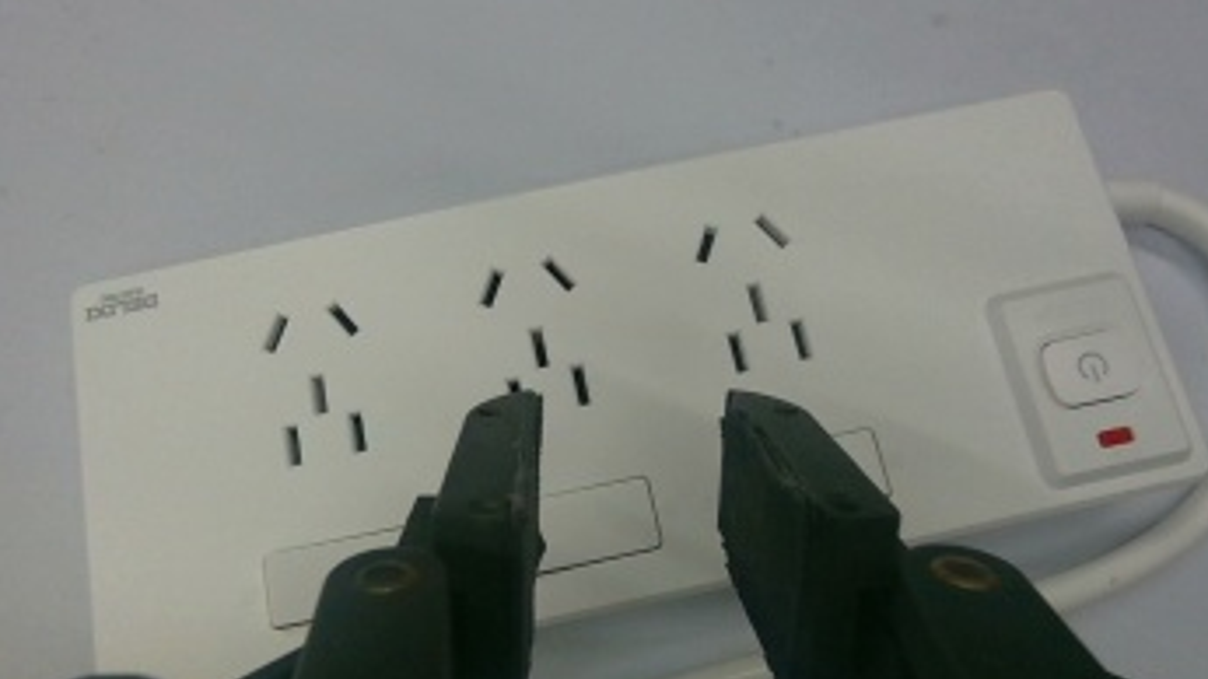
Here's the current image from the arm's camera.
If you trim the photo inward from its left edge, which gets cut off first, the power button at (x=1090, y=365) or the power strip? Format: JSON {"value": "the power strip"}
In the horizontal range covered by the power button at (x=1090, y=365) and the power strip, is the power button at (x=1090, y=365) at the left or right end? Format: JSON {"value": "right"}
